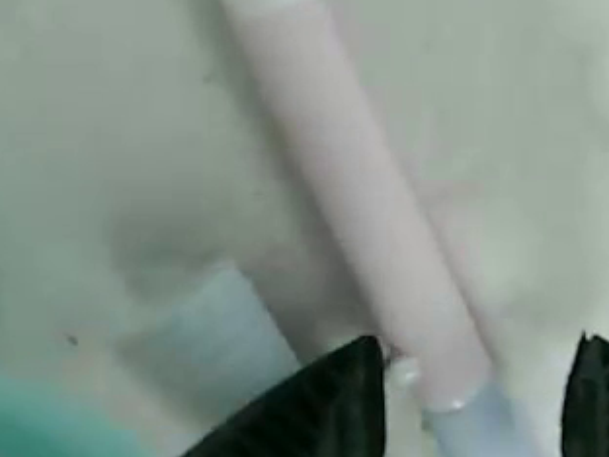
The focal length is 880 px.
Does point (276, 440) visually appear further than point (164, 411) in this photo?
No

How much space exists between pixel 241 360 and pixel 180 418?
0.059ft

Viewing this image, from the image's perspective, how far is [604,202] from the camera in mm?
134

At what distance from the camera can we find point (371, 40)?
0.433 feet

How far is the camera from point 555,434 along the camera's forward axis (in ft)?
0.472

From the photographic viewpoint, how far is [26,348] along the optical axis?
0.489ft

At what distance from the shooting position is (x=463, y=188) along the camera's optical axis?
0.447ft

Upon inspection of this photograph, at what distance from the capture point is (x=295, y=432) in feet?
0.366

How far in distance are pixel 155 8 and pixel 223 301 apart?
0.044 meters

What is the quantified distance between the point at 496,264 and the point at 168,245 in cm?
5.2

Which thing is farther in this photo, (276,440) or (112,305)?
(112,305)

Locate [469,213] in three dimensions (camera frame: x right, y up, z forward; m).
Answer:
(0.026, 0.002, 0.137)

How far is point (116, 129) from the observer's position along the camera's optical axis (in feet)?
0.457

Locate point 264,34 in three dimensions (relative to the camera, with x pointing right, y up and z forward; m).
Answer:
(-0.006, 0.028, 0.129)

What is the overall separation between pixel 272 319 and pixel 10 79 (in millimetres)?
53

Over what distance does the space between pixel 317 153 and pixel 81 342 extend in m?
0.050

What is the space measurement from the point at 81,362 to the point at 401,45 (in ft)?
0.236

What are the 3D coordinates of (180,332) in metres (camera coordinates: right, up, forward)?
(-0.018, -0.016, 0.136)

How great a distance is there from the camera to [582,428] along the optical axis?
0.114 metres

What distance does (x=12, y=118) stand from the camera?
140 mm
